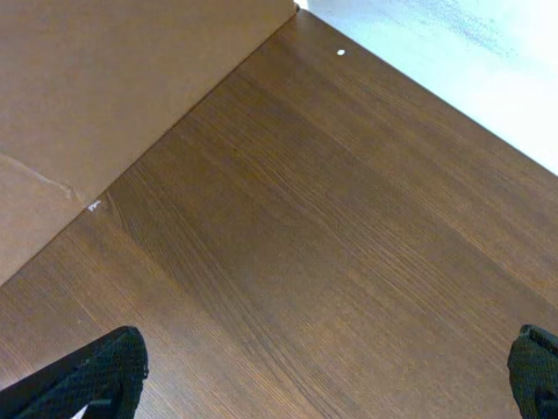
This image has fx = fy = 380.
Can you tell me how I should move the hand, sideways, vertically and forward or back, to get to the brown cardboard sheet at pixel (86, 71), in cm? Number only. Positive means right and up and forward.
-26.1, 3.1, 34.4
